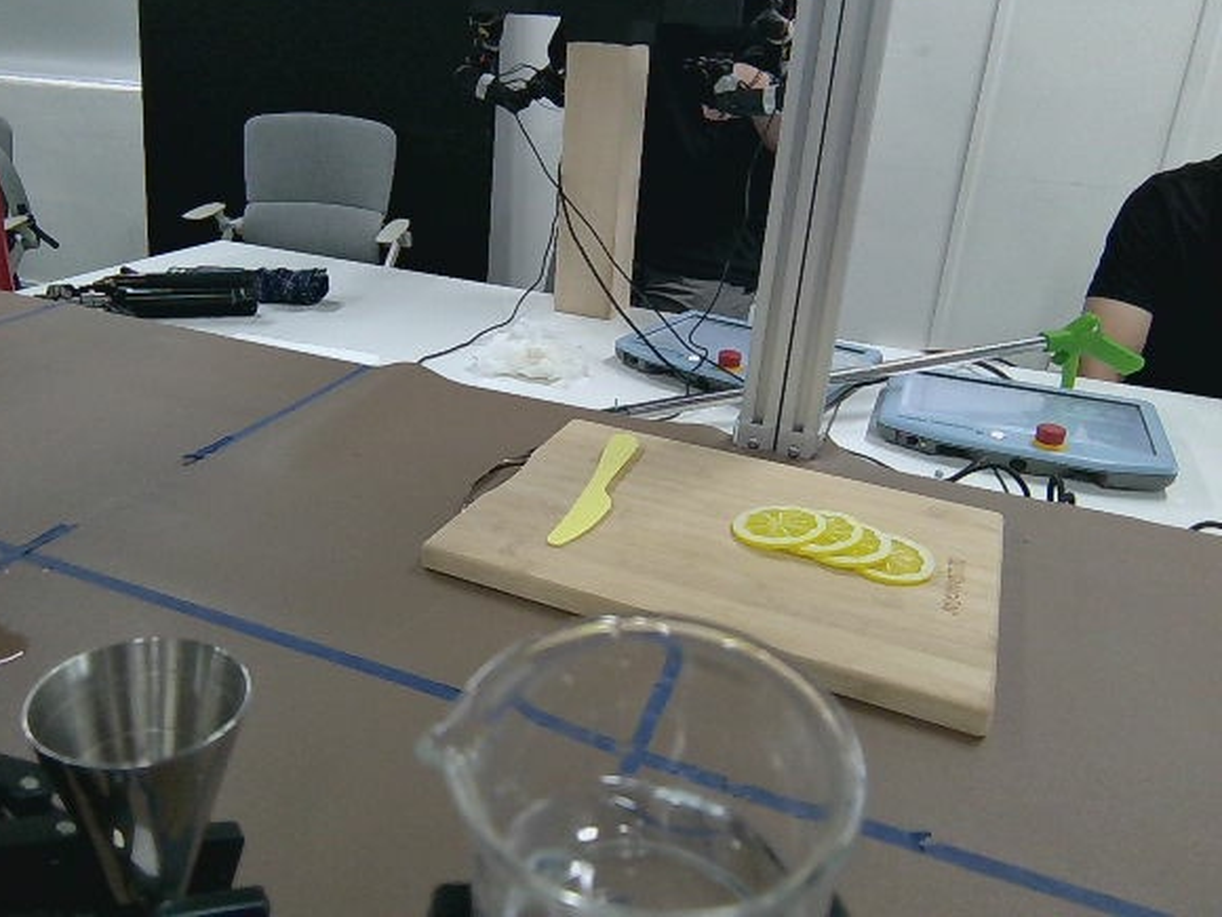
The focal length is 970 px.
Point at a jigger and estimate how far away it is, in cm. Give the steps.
Location: (133, 722)
Endpoints: (23, 727), (215, 791)
Size in pixels = √((215 − 23)² + (791 − 727)²) = 202 px
Real size ≈ 4.6 cm
Depth = focal length × real size / size in pixels = 970 × 4.6 / 202 = 22.1 cm
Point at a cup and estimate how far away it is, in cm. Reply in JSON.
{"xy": [639, 768], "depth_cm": 23.7}
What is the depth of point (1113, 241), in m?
1.524
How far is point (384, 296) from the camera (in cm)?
155.2
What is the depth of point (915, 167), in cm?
245.7
